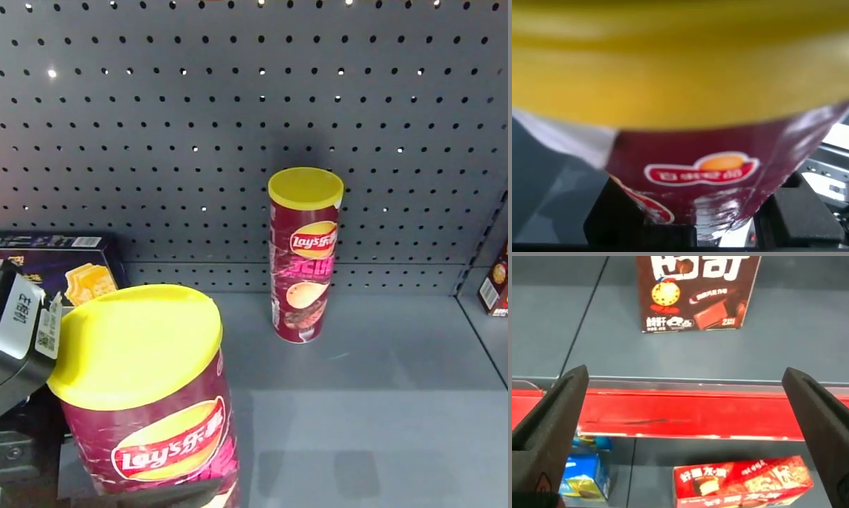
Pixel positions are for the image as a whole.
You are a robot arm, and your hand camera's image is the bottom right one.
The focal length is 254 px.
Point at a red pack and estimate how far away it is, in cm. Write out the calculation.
Position in the image: (744, 487)
Opposite edges: (675, 492), (811, 478)
Size in the image = sqrt((811 - 675)^2 + (492 - 478)^2) = 137 px
Physical size: about 25.0 cm
Depth = focal length * physical size / size in the image = 254 * 25.0 / 137 = 46.4 cm
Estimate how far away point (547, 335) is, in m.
0.235
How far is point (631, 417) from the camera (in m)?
0.213
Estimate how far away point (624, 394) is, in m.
0.202
